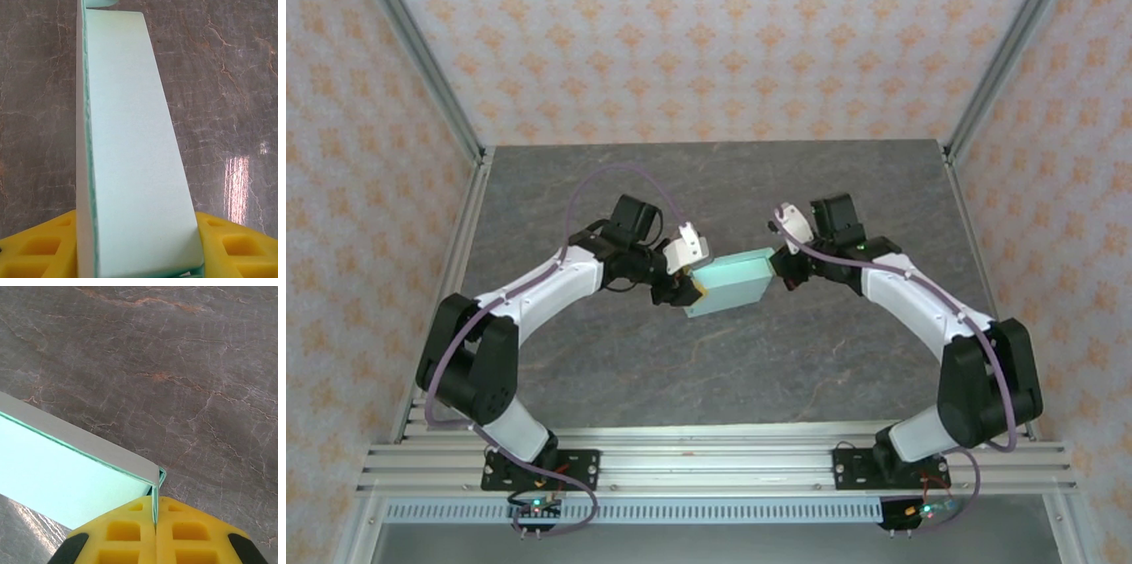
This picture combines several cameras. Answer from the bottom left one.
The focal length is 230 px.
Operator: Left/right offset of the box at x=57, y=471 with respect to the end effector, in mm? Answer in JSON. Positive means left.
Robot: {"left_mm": 43}
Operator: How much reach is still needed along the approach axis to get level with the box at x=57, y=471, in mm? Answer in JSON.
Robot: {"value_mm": 9}
